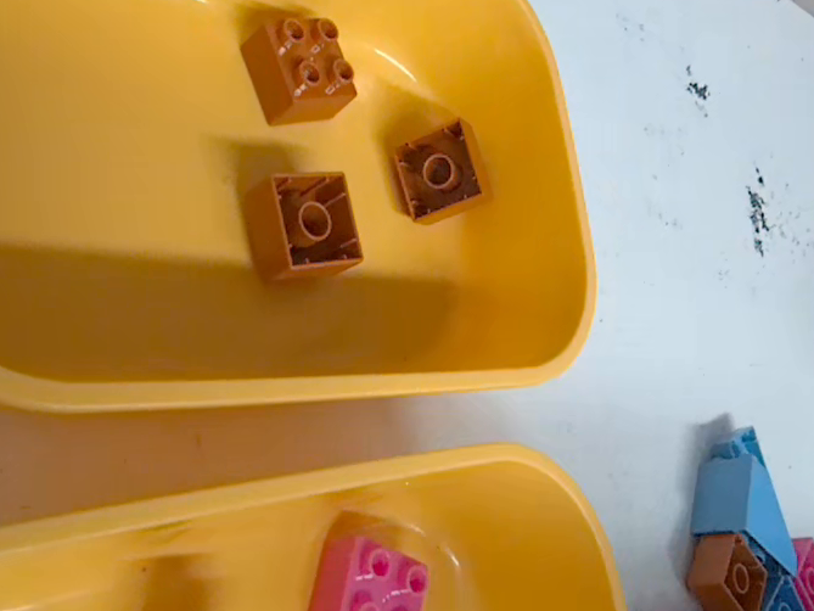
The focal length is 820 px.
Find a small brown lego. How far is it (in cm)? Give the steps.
Pixel: (295, 208)
Opposite edges: (249, 235), (352, 214)
Size in the image = √((352 - 249)² + (235 - 214)²) = 105 px
True size ≈ 3.7 cm
Distance from the camera = focal length × true size / size in the image = 820 × 3.7 / 105 = 28.9 cm
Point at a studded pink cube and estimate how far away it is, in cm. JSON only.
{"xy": [368, 599], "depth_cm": 26.1}
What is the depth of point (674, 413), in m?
0.442
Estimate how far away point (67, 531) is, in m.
0.170
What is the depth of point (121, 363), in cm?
25.1
